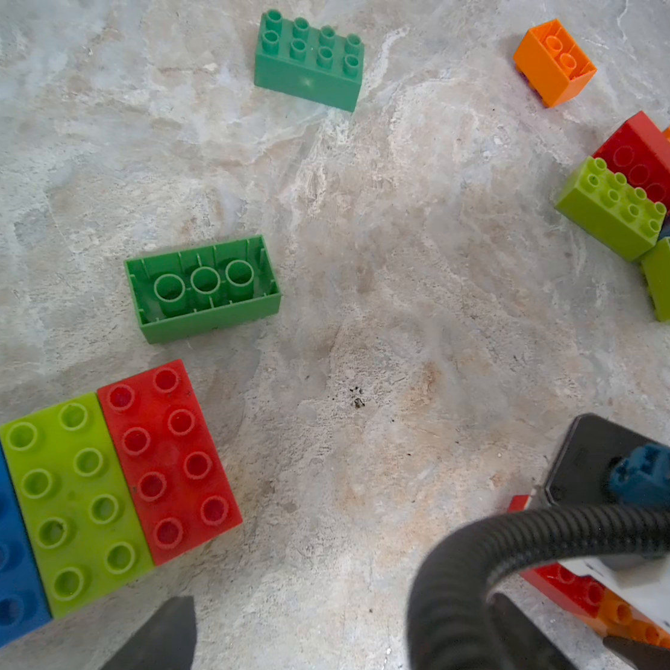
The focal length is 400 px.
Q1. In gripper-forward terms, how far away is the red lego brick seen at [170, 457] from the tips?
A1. 0.054 meters

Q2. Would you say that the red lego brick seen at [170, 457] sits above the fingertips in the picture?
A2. yes

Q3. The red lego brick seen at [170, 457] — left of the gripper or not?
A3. yes

